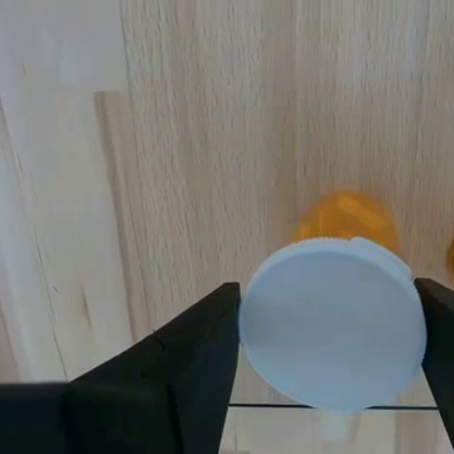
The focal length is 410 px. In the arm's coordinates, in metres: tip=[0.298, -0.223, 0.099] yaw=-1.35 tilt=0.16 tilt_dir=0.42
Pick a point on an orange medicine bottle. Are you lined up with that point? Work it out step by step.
Orange medicine bottle: at (344, 221)
Spot straight below the gripper: (322, 298)
Gap right in the picture ≈ 0.011 m
Gap up in the picture ≈ 0.012 m
Picture right, in the arm's axes = (cos(yaw), sin(yaw)) = (cos(-1.35), sin(-1.35)) = (0.219, -0.976)
Picture up, in the arm's axes = (-sin(yaw), cos(yaw)) = (0.976, 0.219)
Move = gap right × picture right + gap up × picture up = 0.011 × (0.219, -0.976) + 0.012 × (0.976, 0.219) = (0.014, -0.008) m
Goal = tip + move = (0.298, -0.223) + (0.014, -0.008) = (0.312, -0.231) m
Distance to move = √(0.014² + (-0.008)²) = 0.016 m
Lined up (within 0.02 m)? 0.016 < 0.02, so yes
